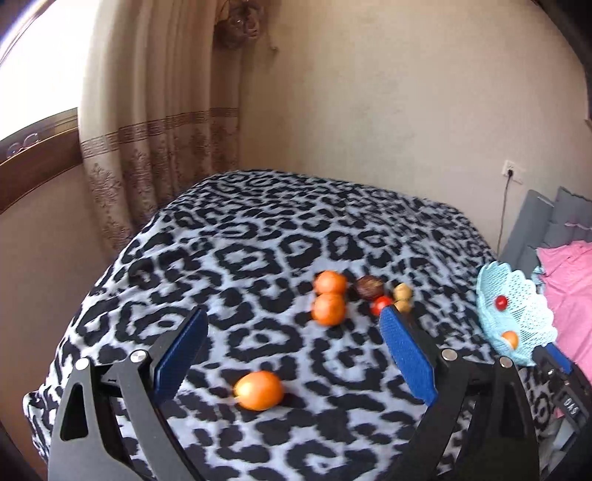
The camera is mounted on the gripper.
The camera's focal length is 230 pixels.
(1) Find a lone orange. Give the pixel, then the depth in mm. It may not be in the frame, in which case answer None.
Solution: (259, 390), 162 millimetres
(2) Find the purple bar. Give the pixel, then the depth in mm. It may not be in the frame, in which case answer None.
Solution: None
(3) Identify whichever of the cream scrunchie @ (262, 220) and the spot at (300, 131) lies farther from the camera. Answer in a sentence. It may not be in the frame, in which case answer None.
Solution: None
(4) What's the distance to the dark fruit @ (368, 287) from the camera position? Tell me briefly. It may not be in the frame, in which case answer None.
Solution: 288 millimetres, roughly.
(5) Where in the image do you see the curtain, and how far from the camera (in mm)? It may not be in the frame, in which case answer None.
Solution: (155, 148), 552 millimetres
(6) Based on this photo, what's the distance between the spot at (415, 134) and the spot at (254, 133)? Answer in a sentence.
Solution: It's about 813 millimetres.
